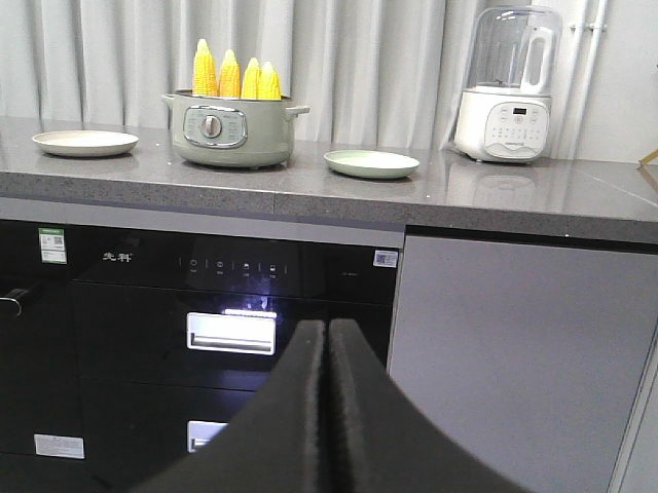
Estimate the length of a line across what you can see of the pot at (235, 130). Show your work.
Real size ≈ 23.7 cm
Endpoints: (172, 126), (293, 134)
Size in pixels = √((293 - 172)² + (134 - 126)²) = 121 px
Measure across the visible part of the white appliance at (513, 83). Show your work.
Real size ≈ 22.3 cm
Endpoints: (467, 77), (549, 89)
Size in pixels = √((549 - 467)² + (89 - 77)²) = 83 px
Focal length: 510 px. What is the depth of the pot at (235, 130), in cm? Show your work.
Depth = focal length × real size / size in pixels = 510 × 23.7 / 121 = 99.9 cm
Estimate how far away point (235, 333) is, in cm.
97.1
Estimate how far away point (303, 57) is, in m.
1.431
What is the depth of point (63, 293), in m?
0.955
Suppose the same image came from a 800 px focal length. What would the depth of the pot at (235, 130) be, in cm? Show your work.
Depth = focal length × real size / size in pixels = 800 × 23.7 / 121 = 156.7 cm
